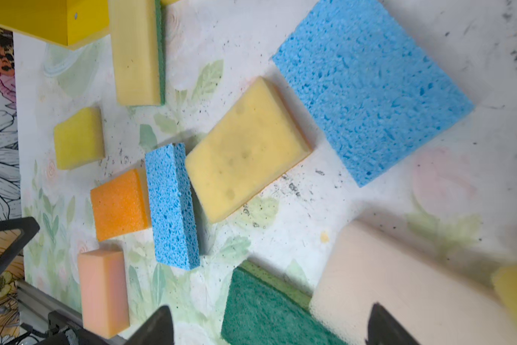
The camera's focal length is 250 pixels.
If the photo were cut vertically halfway between the light blue sponge @ x=381, y=99 and the yellow sponge @ x=79, y=133, would the yellow sponge @ x=79, y=133 be on the left or right piece?
Left
To touch the yellow sponge @ x=79, y=133, would the camera have to travel farther than the light blue sponge @ x=381, y=99 is from it?
Yes
If the light blue sponge @ x=381, y=99 and the yellow sponge @ x=79, y=133 swapped places, would the light blue sponge @ x=381, y=99 end up farther left in the picture?
Yes
For a time-of-flight sensor at the lens, would the light blue sponge @ x=381, y=99 or the yellow sponge @ x=79, y=133 return its echo earlier? Answer the yellow sponge @ x=79, y=133 or the light blue sponge @ x=381, y=99.
The light blue sponge
